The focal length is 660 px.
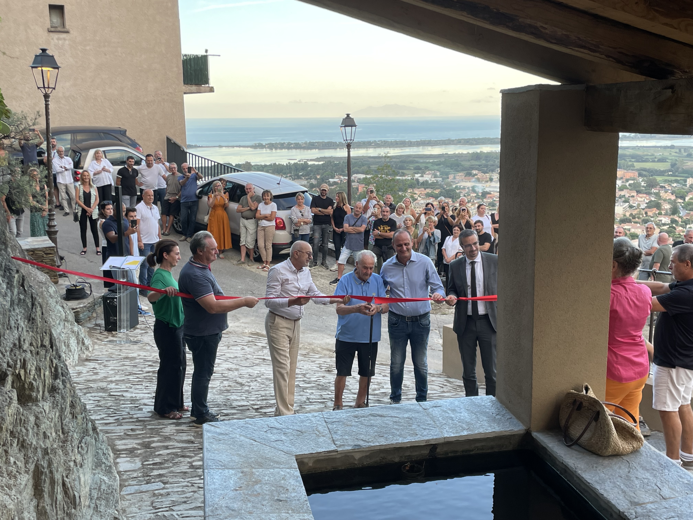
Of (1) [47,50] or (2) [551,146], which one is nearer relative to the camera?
(2) [551,146]

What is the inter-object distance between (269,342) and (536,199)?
335 centimetres

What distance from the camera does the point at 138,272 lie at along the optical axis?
11586mm

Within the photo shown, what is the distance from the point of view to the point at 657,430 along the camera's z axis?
7184 millimetres

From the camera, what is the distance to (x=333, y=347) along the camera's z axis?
11445 mm

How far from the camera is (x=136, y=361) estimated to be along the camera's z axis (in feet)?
30.2

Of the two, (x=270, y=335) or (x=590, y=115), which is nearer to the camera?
(x=590, y=115)

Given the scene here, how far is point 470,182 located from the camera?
1276 inches

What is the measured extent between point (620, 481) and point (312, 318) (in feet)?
30.9

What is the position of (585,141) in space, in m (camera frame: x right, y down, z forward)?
(1.67, -0.83, 4.63)

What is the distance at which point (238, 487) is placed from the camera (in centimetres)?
396

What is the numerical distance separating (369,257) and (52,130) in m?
17.4

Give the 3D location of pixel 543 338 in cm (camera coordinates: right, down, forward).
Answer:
(142, 57, 477)

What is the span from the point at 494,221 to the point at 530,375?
1035 cm

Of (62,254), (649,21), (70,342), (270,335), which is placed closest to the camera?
(649,21)

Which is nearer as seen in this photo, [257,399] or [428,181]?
[257,399]

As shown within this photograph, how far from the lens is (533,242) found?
4664 mm

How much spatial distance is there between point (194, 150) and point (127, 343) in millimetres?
48857

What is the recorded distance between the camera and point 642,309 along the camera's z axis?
5293 mm

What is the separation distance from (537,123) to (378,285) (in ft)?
10.1

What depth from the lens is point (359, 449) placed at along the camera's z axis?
178 inches

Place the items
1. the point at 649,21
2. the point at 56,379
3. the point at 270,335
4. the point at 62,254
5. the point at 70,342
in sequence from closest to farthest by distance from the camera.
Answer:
the point at 649,21
the point at 56,379
the point at 270,335
the point at 70,342
the point at 62,254

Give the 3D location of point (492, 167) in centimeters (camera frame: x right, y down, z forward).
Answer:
(1007, -640, 4556)
